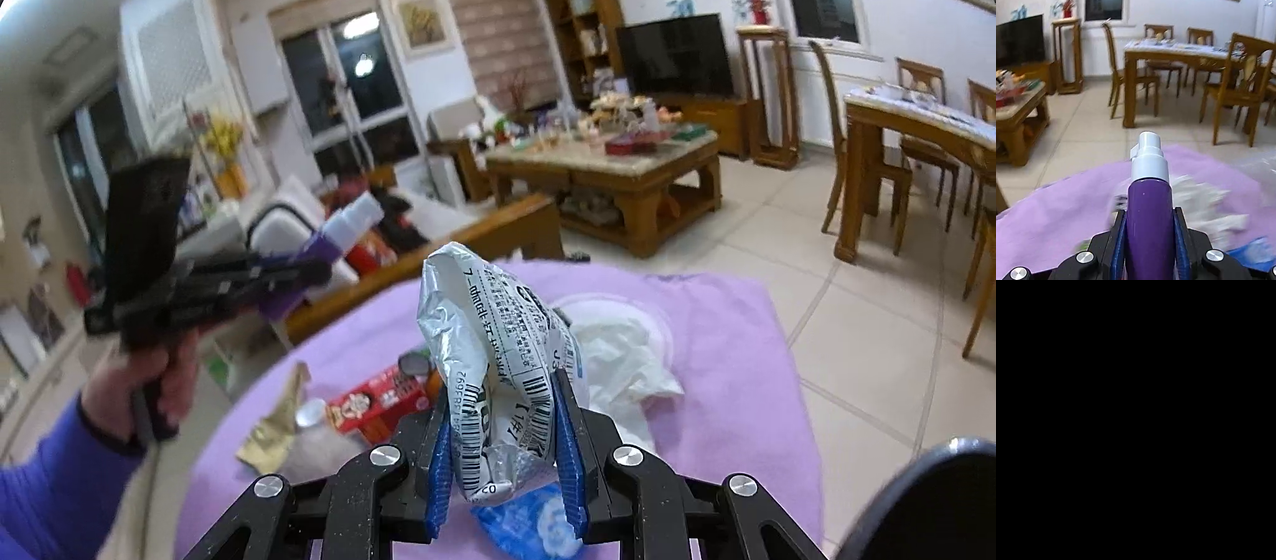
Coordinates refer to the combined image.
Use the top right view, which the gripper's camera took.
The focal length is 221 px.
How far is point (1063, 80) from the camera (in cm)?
301.8
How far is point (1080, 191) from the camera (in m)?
0.345
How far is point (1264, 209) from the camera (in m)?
0.335
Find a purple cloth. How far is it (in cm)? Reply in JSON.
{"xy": [1041, 237], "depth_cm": 26.7}
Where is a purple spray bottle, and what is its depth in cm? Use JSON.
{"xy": [1150, 245], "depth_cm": 9.2}
